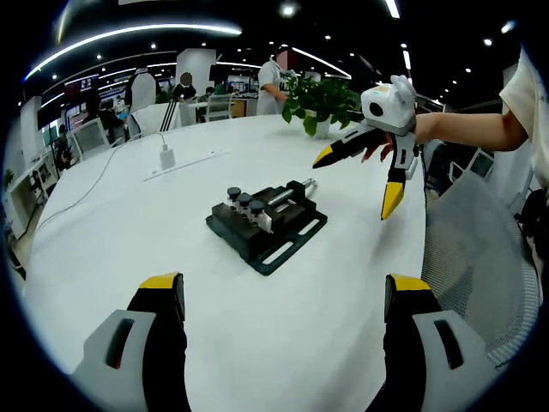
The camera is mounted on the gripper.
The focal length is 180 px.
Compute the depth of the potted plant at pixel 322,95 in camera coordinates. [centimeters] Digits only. 65.6
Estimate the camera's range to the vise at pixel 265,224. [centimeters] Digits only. 21.9
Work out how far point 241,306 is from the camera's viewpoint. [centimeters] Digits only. 16.4
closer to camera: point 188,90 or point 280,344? point 280,344
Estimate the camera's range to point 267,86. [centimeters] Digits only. 145.1
